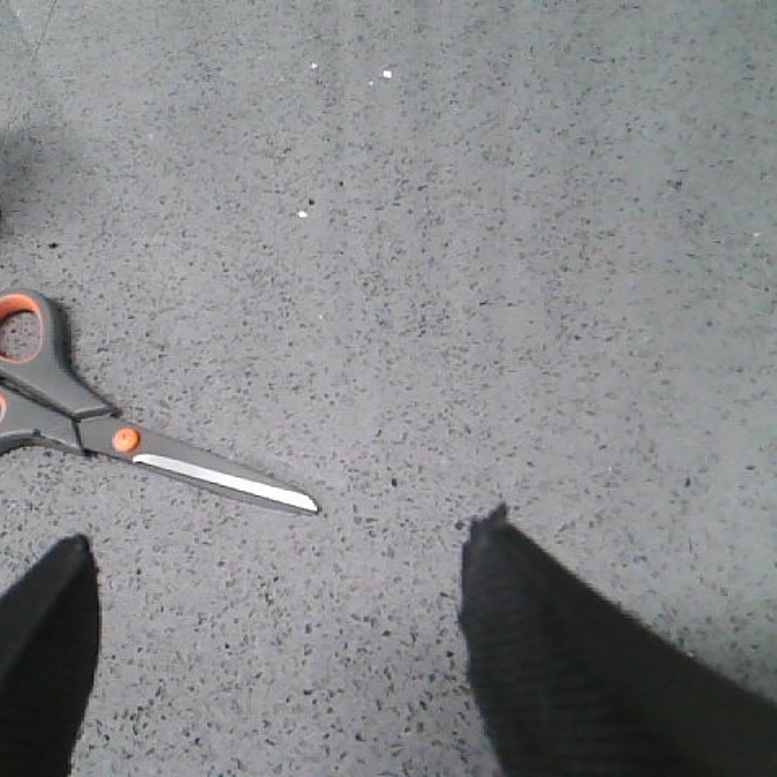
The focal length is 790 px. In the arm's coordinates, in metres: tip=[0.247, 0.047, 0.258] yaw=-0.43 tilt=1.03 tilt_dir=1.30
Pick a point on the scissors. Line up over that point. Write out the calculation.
Scissors: at (46, 408)
Going straight down, the gripper lands at: (414, 773)
Error right in the picture ~ -0.130 m
Error up in the picture ~ 0.139 m
Picture right, in the arm's axes = (cos(yaw), sin(yaw)) = (cos(-0.43), sin(-0.43)) = (0.909, -0.417)
Picture up, in the arm's axes = (-sin(yaw), cos(yaw)) = (0.417, 0.909)
Move = error right * picture right + error up * picture up = -0.130 * (0.909, -0.417) + 0.139 * (0.417, 0.909) = (-0.060, 0.181) m
New position = tip + move = (0.247, 0.047) + (-0.060, 0.181) = (0.187, 0.228) m
Length of the move = sqrt((-0.060)**2 + 0.181**2) = 0.191 m
Lined up before moving (within 0.02 m)? 0.191 >= 0.02, so no
